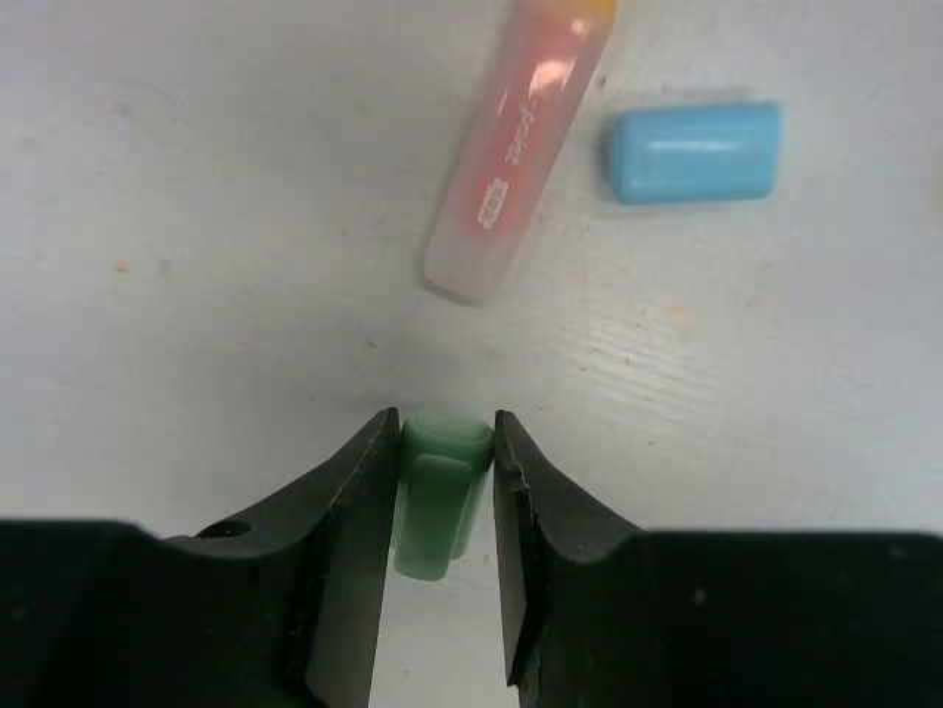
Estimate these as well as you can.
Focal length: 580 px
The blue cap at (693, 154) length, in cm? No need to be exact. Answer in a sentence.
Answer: In real life, the blue cap at (693, 154) is about 4cm long.
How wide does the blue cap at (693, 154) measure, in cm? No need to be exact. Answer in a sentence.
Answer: The blue cap at (693, 154) is roughly 2cm across.
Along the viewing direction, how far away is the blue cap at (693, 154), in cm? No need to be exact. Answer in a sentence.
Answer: The photo places the blue cap at (693, 154) at a depth of 14cm.
